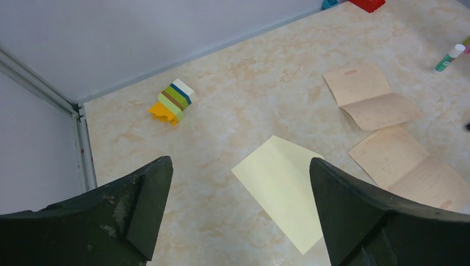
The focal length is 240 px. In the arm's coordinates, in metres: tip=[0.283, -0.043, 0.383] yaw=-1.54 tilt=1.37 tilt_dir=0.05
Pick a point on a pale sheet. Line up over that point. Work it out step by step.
Pale sheet: at (271, 172)
Spot straight below the gripper: (258, 232)
Offset right in the picture ≈ 0.034 m
Offset up in the picture ≈ 0.121 m
Picture right, in the arm's axes = (cos(yaw), sin(yaw)) = (cos(-1.54), sin(-1.54)) = (0.031, -1.000)
Picture up, in the arm's axes = (-sin(yaw), cos(yaw)) = (1.000, 0.031)
Move = offset right × picture right + offset up × picture up = 0.034 × (0.031, -1.000) + 0.121 × (1.000, 0.031) = (0.122, -0.030) m
Target = tip + move = (0.283, -0.043) + (0.122, -0.030) = (0.405, -0.073) m
Length of the move = √(0.122² + (-0.030)²) = 0.126 m
Lined up before the move (within 0.02 m)? 0.126 ≥ 0.02, so no
